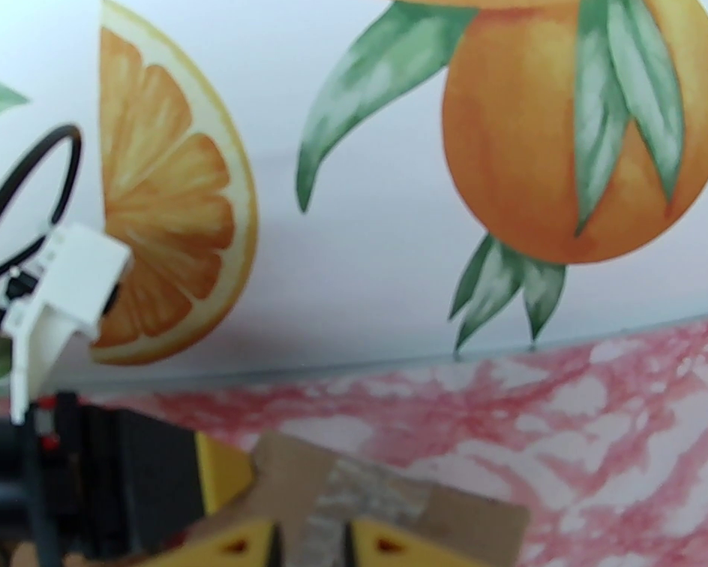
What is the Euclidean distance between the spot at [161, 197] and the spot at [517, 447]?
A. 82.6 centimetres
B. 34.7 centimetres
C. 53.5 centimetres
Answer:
B.
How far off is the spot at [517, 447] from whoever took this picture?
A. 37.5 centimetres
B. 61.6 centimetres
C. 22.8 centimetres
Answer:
A.
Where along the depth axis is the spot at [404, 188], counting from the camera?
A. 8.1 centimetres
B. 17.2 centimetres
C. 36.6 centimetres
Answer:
C.
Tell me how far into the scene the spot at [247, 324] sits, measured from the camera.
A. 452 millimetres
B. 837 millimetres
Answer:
A.
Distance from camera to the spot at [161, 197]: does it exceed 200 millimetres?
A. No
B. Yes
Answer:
B.
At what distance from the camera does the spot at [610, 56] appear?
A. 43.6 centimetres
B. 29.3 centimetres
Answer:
B.
